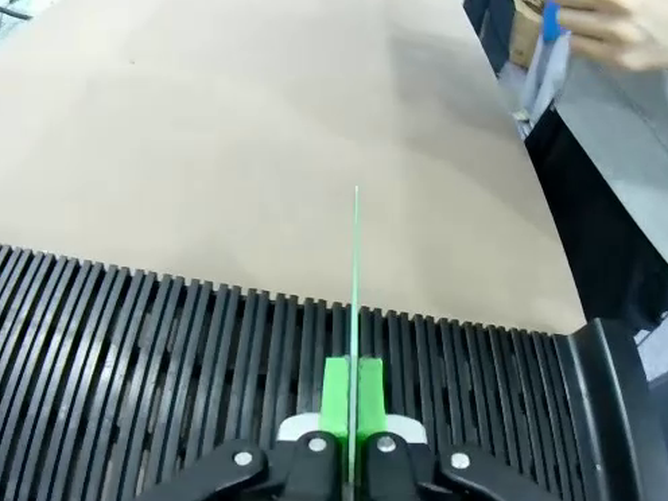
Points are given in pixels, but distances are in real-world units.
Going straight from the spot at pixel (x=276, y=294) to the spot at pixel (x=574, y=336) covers 7.4 inches.
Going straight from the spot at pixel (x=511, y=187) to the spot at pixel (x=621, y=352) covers 7.7 inches.
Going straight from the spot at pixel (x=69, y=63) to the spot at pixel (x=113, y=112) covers 4.5 inches.
